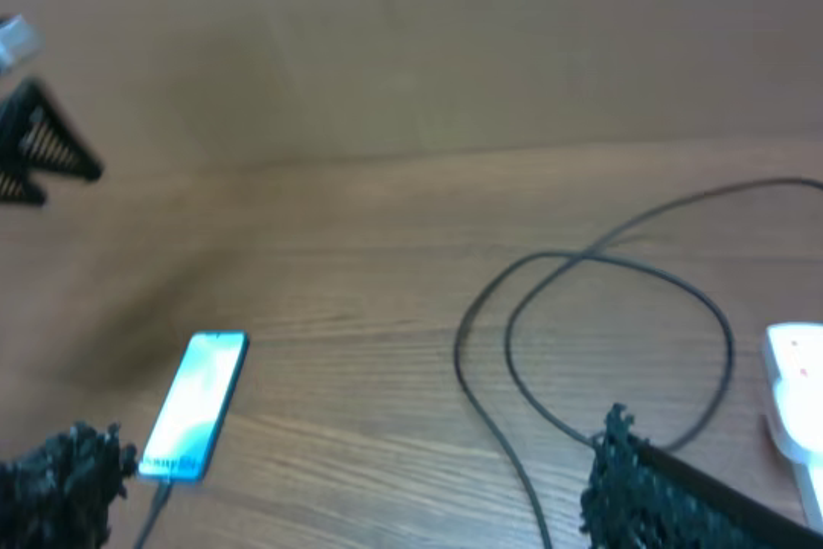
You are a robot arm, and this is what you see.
**How much more forward travel do the fingers need to be level with the phone at (182, 443)?**
29.9 cm

**Which direction and how far sideways to align the fingertips with the phone at (182, 443)?**
left 17.5 cm

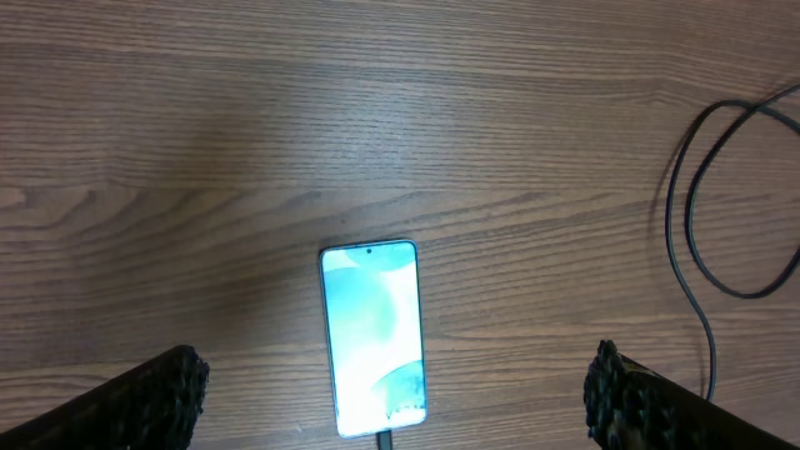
**How much more forward travel do the fingers need to be level with the phone at (368, 270)?**
19.2 cm

**Which direction and how far sideways to align the fingertips with the phone at (368, 270)?**
left 2.5 cm

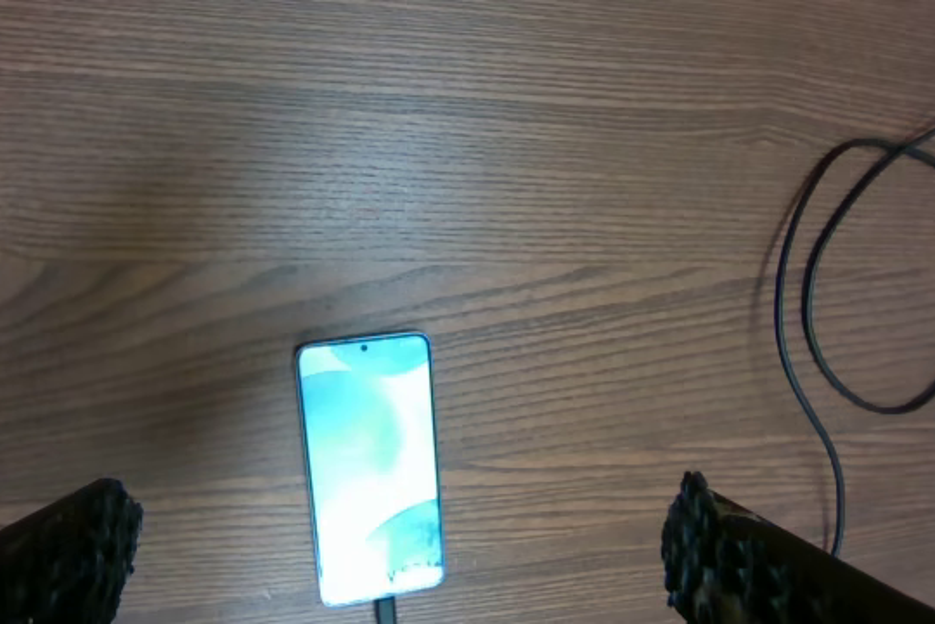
**How much more forward travel do the fingers need to be level with the phone at (362, 375)?**
19.2 cm

**Which direction and how far sideways to align the fingertips with the phone at (362, 375)?**
left 2.5 cm

